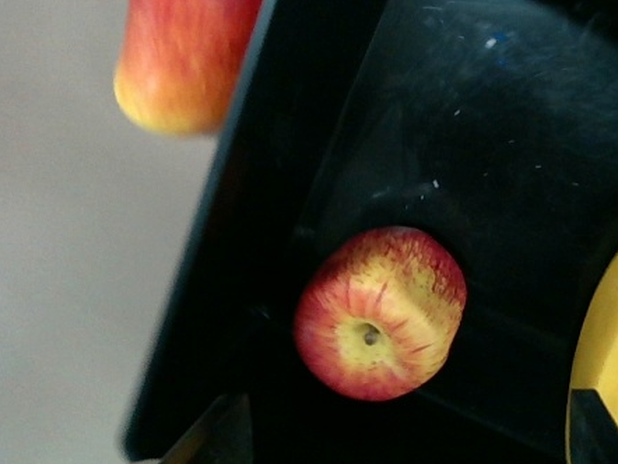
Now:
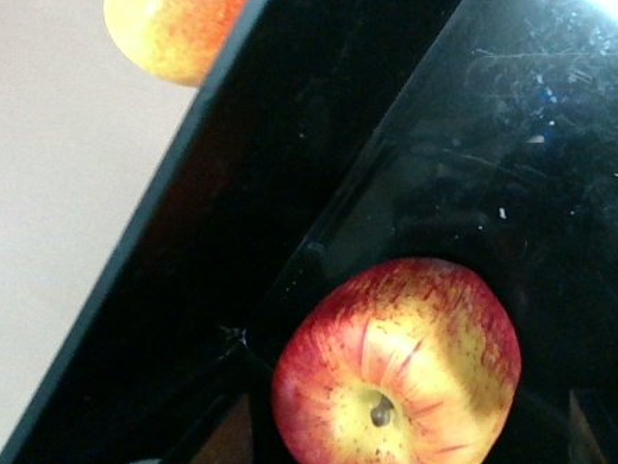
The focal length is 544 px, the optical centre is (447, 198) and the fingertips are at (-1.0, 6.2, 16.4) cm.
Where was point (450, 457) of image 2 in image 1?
[421, 354]
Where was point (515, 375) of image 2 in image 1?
[461, 295]
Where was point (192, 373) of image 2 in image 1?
[234, 342]
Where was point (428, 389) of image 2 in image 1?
[396, 313]
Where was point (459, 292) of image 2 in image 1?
[409, 247]
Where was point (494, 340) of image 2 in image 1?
[442, 275]
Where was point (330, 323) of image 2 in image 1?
[324, 283]
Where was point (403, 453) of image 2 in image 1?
[390, 359]
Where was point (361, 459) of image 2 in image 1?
[364, 369]
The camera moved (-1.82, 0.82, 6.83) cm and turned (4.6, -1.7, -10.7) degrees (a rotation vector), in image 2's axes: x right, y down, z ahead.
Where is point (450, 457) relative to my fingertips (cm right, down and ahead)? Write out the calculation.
Same point in image 1: (421, 354)
Lens distortion: small
Corrected for the turn = (421, 354) rotated by (-4.6, 1.7, 10.7) degrees = (403, 396)
Parallax in y = 396 - 457 = -61 px
Pixels from centre = 396 - 198 = 198 px
Depth = (focal length * move down - pixels from centre * move ahead) / parallax = (544 * 0.82 - 198 * 6.83) / (-61) = (446.08 - 1352.34) / (-61) = -906.26 / (-61) = 14.9 cm
Right of the camera = (x - centre x) * depth / focal length = (450 - 447) * 14.9 / 544 = 0.1 cm
Down from the camera = (y - centre y) * depth / focal length = (457 - 198) * 14.9 / 544 = 7.1 cm
From the fingertips = (right, down, depth) - fingertips = (0.1, 7.1, 14.9) - (-1.0, 6.2, 16.4) = (1.1, 0.9, -1.5) cm
Would the fingertips close on that exact spot? yes
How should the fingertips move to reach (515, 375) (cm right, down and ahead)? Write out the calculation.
Same point in image 1: (461, 295)
Lens distortion: small
Corrected for the turn = (461, 295) rotated by (-4.6, 1.7, 10.7) degrees = (455, 343)
Parallax in x = 455 - 515 = -60 px
Pixels from centre = 455 - 447 = 8 px
Depth = (focal length * move right - pixels from centre * move ahead) / parallax = (544 * (-1.82) - 8 * 6.83) / (-60) = (-990.08 - 54.64) / (-60) = -1044.72 / (-60) = 17.4 cm
Right of the camera = (x - centre x) * depth / focal length = (515 - 447) * 17.4 / 544 = 2.2 cm
Down from the camera = (y - centre y) * depth / focal length = (375 - 198) * 17.4 / 544 = 5.7 cm
From the fingertips = (right, down, depth) - fingertips = (2.2, 5.7, 17.4) - (-1.0, 6.2, 16.4) = (3.2, -0.5, 1.0) cm
Would the fingertips close on that exact spot? maybe
